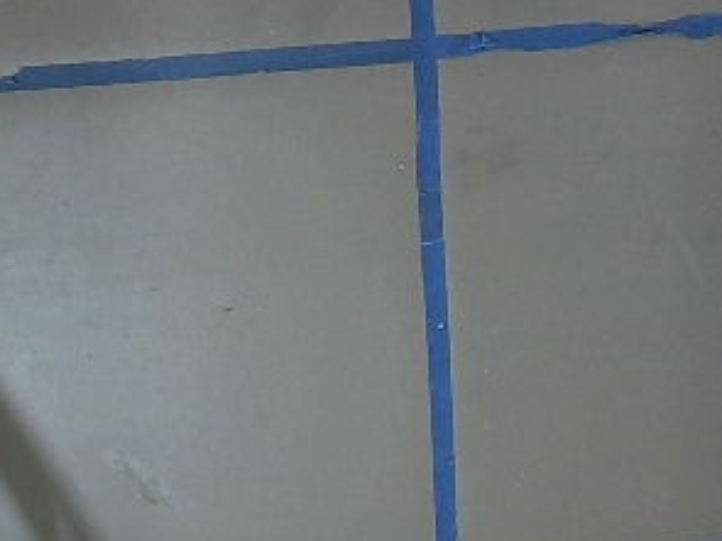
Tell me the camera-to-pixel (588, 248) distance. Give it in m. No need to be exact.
Approximately 0.51 m

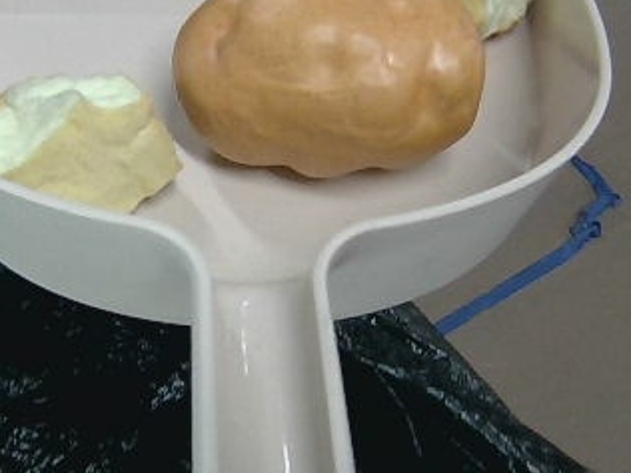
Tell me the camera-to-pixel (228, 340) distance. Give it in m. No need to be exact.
Approximately 0.17 m

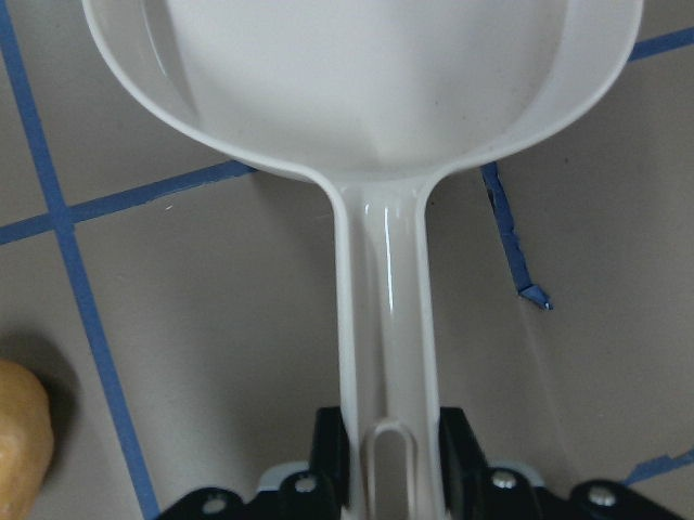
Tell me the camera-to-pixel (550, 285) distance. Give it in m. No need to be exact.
Approximately 0.30 m

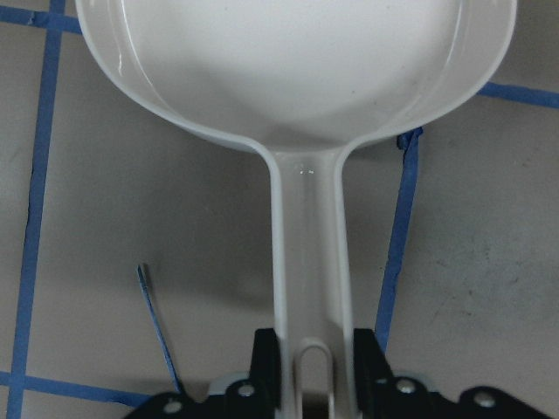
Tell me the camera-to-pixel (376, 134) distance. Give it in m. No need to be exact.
Approximately 0.17 m

